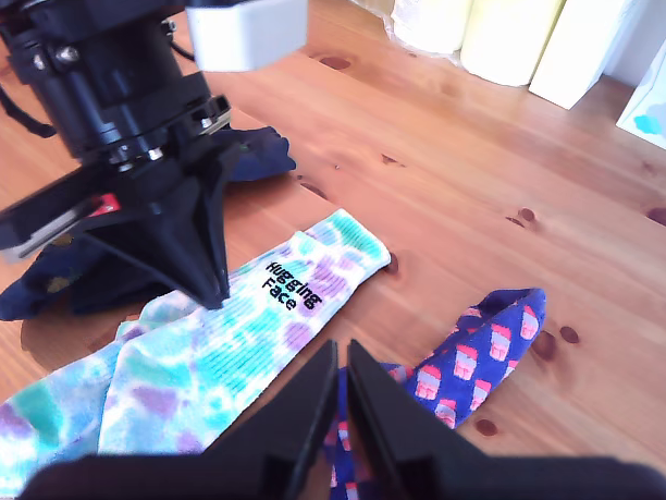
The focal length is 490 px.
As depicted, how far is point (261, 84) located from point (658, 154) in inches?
17.76

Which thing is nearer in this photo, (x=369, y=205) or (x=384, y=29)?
(x=369, y=205)

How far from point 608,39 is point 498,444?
0.446m

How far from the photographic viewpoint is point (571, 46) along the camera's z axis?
1.778 feet

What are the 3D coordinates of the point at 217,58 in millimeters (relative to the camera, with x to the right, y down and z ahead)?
(-42, -69, 179)

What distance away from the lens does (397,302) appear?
39.7cm

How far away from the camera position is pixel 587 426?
1.112 feet

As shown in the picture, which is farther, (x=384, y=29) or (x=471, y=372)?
(x=384, y=29)

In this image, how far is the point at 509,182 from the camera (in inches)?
19.53

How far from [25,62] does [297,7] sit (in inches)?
4.30

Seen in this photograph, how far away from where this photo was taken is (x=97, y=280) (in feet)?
1.225

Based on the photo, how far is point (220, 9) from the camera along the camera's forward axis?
0.170 meters

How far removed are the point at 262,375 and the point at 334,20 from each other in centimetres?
54.4

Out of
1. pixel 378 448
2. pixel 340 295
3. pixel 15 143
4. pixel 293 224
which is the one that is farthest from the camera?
pixel 15 143

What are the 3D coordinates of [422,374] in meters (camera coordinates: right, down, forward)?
(0.058, 0.080, 0.317)

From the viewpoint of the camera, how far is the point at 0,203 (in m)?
0.441

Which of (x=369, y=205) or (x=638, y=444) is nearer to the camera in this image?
(x=638, y=444)

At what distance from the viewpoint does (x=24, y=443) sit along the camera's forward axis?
0.261 metres

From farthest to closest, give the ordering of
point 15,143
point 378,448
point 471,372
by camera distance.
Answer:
point 15,143 → point 471,372 → point 378,448

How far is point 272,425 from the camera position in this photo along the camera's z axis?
0.285 ft

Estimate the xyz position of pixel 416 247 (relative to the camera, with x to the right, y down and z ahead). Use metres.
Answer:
(0.074, -0.002, 0.435)

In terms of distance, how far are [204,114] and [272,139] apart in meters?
0.208

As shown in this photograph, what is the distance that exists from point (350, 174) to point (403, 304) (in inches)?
6.22
